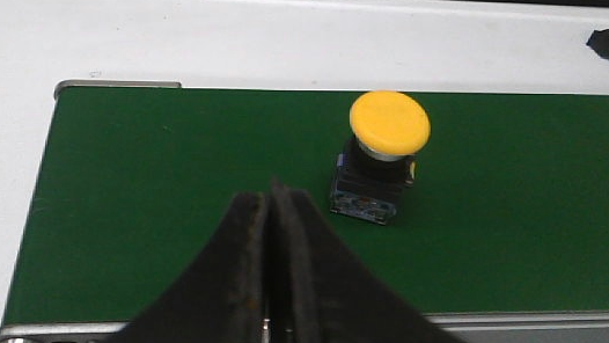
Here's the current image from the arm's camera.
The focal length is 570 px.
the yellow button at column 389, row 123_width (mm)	37
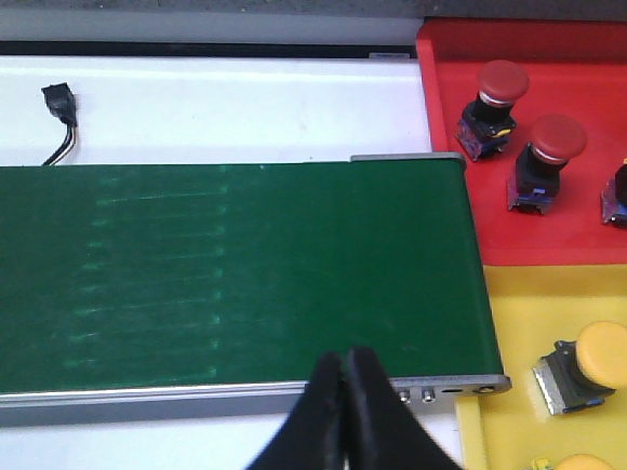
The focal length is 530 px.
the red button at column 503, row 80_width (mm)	37
